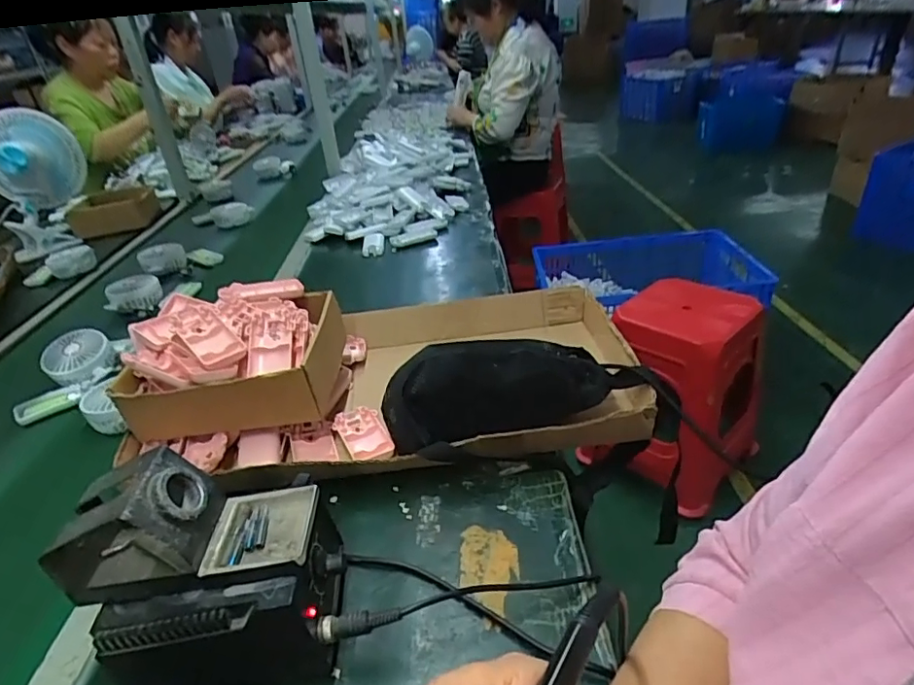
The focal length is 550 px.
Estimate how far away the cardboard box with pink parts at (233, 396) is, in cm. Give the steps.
Opposite edges: (127, 425), (347, 332)
Actual size ~ 27.8 cm
Size in pixels = sqrt((347 - 127)**2 + (425 - 332)**2) = 239 px
Depth = focal length * actual size / size in pixels = 550 * 27.8 / 239 = 64.0 cm
